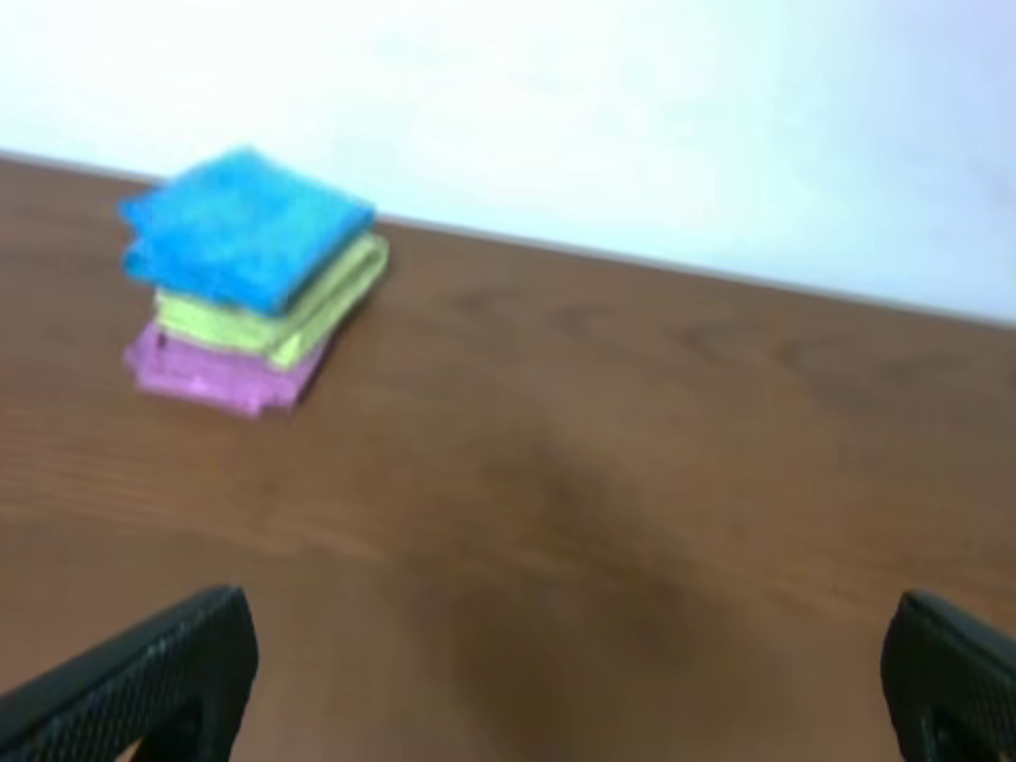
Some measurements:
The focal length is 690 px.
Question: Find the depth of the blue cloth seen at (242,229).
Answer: around 46.6 centimeters

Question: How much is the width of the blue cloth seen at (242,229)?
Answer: around 11.9 centimeters

